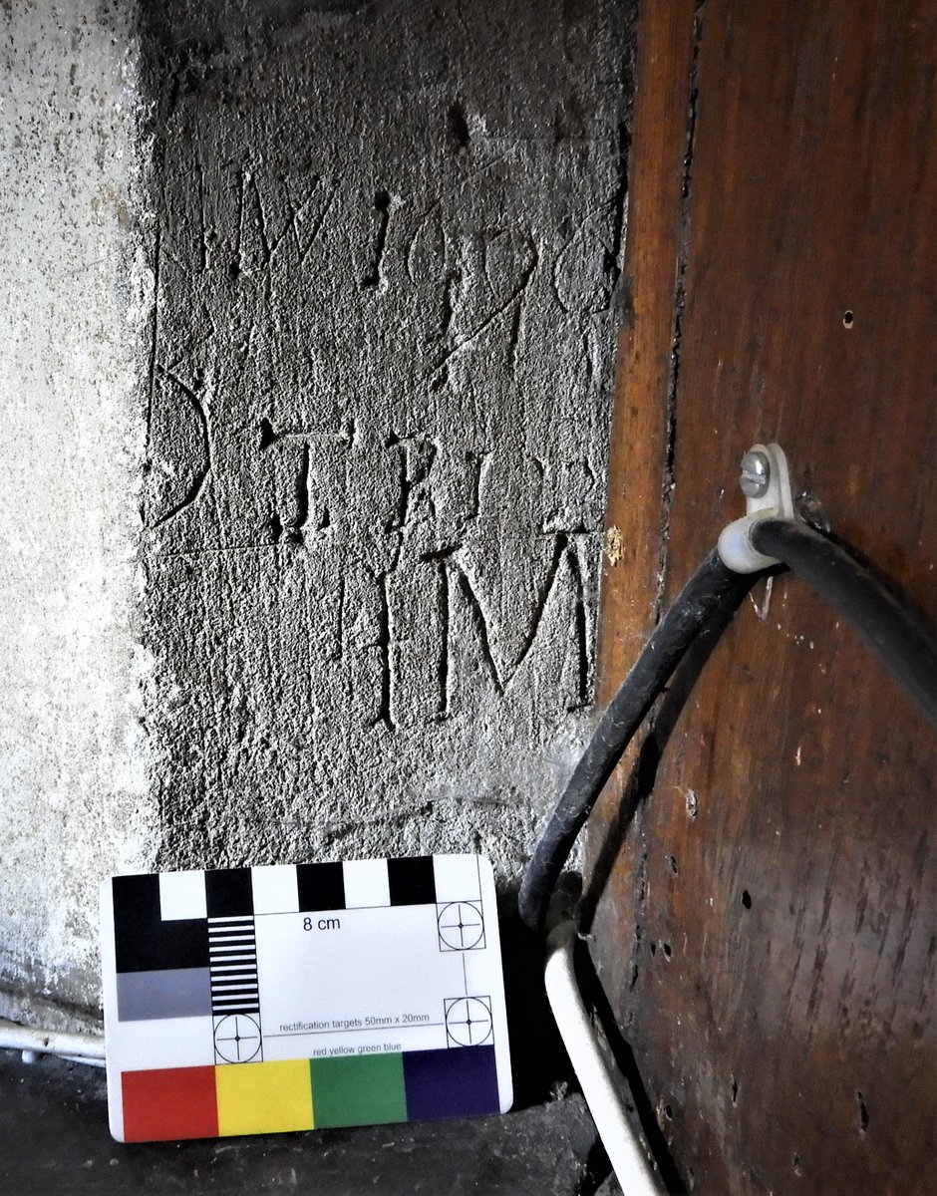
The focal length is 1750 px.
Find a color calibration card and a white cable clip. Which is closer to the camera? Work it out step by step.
Color calibration card: at (303, 995), depth ≈ 40.3 cm
White cable clip: at (758, 507), depth ≈ 33.2 cm
Compare the depths: 33.2 < 40.3
Closer to the camera: white cable clip
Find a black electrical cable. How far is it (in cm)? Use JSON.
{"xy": [626, 723], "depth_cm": 37.3}
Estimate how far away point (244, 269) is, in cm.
39.3
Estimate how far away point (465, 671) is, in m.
0.421
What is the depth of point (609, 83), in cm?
40.1
